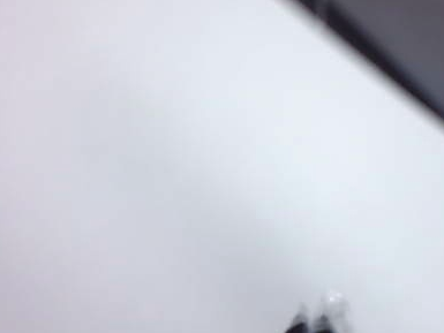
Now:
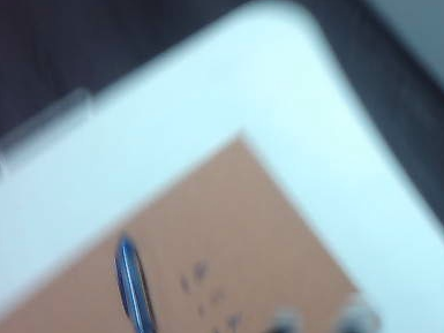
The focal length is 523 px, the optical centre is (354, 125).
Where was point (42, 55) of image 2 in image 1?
out of view
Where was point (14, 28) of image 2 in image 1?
out of view
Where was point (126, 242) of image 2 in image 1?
out of view
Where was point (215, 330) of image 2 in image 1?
out of view
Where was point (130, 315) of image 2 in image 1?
out of view
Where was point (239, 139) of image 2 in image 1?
out of view
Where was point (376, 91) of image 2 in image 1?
out of view
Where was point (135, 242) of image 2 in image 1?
out of view
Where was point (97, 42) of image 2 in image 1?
out of view
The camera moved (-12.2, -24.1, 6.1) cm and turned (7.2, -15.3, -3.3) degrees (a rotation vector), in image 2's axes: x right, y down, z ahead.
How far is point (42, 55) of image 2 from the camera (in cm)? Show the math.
In image 1: out of view, so can't triangulate
Depth ≈ 127.7 cm
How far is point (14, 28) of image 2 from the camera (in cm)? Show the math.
In image 1: out of view, so can't triangulate
Depth ≈ 131.6 cm
